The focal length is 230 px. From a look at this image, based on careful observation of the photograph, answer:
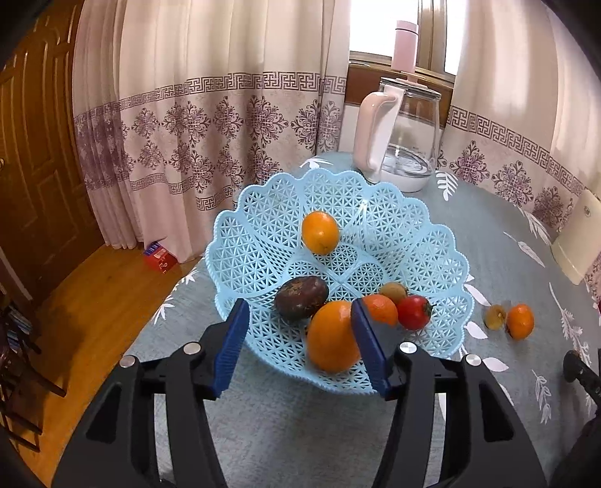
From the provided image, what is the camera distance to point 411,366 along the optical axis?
6.3 cm

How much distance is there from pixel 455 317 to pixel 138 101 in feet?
3.81

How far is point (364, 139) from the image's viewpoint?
297 millimetres

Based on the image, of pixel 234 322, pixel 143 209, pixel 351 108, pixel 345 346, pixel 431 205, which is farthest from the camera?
pixel 143 209

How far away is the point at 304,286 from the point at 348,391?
81mm

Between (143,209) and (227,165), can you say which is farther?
(143,209)

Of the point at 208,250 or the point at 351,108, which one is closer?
the point at 208,250

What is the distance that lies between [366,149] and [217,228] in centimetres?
24.8

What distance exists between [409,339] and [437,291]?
0.05 meters

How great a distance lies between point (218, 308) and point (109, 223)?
57.26 inches

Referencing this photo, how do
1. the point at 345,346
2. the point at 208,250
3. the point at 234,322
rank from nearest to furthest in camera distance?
the point at 234,322, the point at 345,346, the point at 208,250

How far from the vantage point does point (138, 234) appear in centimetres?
117.2

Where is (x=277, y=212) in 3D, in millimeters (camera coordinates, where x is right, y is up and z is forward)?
(-20, 34, 228)

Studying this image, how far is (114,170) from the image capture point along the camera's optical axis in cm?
89.2

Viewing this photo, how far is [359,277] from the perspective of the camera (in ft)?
0.69

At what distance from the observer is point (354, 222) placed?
0.25m

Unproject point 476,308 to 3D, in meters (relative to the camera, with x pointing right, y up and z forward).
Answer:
(0.191, -0.067, 0.187)

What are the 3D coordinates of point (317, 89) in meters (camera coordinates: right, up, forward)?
(0.046, 0.373, 0.460)

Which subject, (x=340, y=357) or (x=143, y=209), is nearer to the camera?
(x=340, y=357)

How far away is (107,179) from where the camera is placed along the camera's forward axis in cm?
88.8

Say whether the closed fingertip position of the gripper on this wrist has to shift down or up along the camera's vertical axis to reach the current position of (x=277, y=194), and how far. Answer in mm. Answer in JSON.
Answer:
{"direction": "up", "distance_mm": 86}

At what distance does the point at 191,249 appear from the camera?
1041mm

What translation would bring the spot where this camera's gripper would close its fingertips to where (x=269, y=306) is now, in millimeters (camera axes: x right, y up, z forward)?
(-22, -12, 43)

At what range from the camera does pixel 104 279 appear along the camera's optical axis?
3.407 feet

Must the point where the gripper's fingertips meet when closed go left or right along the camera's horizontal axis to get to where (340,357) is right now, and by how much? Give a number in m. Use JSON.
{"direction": "right", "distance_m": 0.024}

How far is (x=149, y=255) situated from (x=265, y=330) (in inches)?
49.14

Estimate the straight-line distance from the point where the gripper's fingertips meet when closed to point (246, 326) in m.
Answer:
0.03
